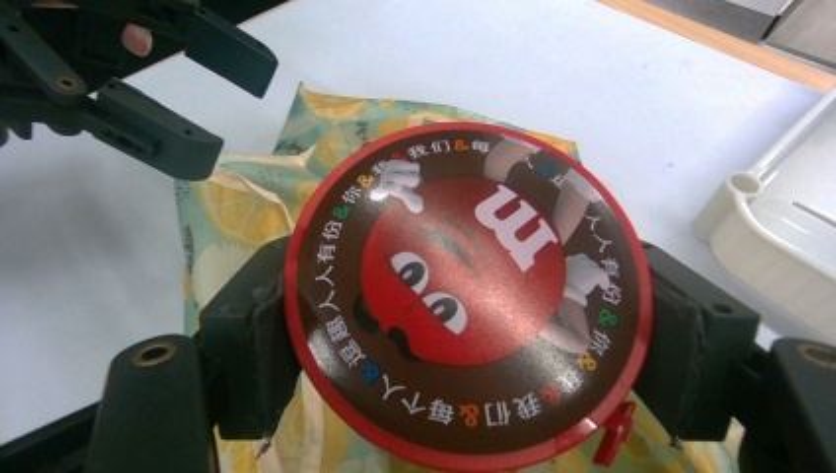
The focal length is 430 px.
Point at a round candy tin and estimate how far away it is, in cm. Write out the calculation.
Pixel: (468, 280)
Endpoints: (286, 303), (649, 288)
Span in the image = √((649 − 286)² + (303 − 288)²) = 363 px
Actual span ≈ 6.5 cm
Depth = focal length × actual span ÷ span in the image = 430 × 6.5 ÷ 363 = 7.7 cm
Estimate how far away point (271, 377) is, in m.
0.07
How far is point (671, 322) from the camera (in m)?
0.07
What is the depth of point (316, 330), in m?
0.07
